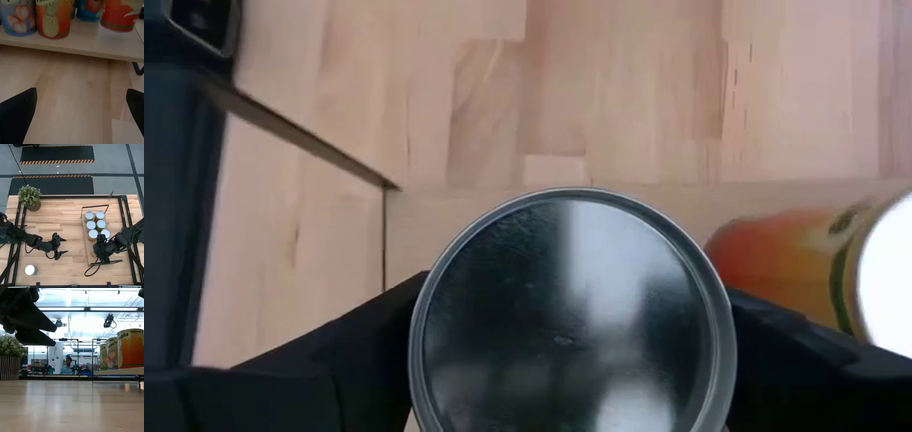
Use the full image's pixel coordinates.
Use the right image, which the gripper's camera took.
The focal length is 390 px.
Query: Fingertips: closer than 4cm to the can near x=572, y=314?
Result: Yes
